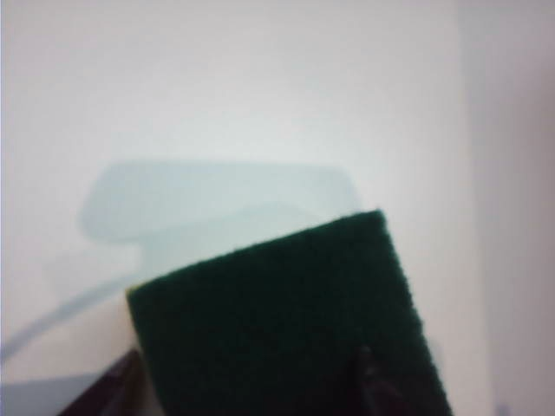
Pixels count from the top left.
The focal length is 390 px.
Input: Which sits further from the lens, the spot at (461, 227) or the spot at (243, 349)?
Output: the spot at (461, 227)
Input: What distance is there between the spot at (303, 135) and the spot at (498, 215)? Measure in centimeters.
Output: 8.4 cm
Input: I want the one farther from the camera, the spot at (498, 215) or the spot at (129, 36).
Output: the spot at (498, 215)
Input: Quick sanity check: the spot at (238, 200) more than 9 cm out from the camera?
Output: yep
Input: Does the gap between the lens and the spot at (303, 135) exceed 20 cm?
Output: nope
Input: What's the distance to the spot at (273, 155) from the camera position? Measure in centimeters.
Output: 13.1 cm
